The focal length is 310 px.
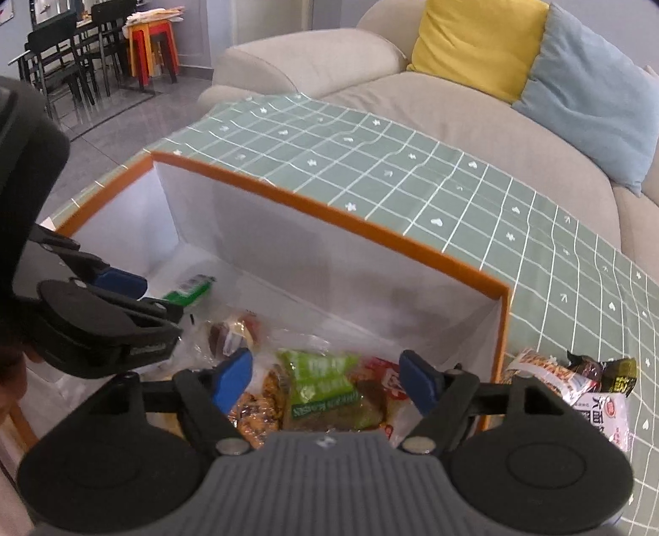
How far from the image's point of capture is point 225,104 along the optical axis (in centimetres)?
58.4

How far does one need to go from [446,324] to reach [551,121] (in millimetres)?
774

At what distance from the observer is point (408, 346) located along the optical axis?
238mm

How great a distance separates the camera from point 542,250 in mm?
350

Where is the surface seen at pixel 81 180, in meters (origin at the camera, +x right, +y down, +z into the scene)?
(-1.125, -0.413, 1.073)

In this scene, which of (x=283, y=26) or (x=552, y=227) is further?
(x=283, y=26)

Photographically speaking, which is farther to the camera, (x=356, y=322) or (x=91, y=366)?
(x=356, y=322)

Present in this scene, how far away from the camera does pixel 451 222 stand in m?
0.363

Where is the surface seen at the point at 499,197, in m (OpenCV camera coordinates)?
(0.251, -0.106, 0.414)

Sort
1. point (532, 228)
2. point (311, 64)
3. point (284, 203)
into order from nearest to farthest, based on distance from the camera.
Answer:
point (284, 203), point (532, 228), point (311, 64)

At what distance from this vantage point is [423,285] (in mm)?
187

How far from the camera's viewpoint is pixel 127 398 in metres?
0.067

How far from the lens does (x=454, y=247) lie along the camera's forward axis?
337 millimetres

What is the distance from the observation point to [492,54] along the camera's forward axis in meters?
0.664

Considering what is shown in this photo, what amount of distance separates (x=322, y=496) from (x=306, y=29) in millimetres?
2958

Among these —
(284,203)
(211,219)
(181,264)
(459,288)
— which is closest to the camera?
(459,288)

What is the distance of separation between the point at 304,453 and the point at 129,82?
2.794 meters

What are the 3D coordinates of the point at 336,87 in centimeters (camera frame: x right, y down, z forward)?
(1.6, -42.4, 65.8)

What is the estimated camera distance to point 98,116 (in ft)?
5.043

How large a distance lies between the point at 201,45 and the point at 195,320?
2.215 m

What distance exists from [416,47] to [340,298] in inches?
36.93

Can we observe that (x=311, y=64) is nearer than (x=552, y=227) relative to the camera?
No

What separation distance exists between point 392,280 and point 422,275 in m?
0.023
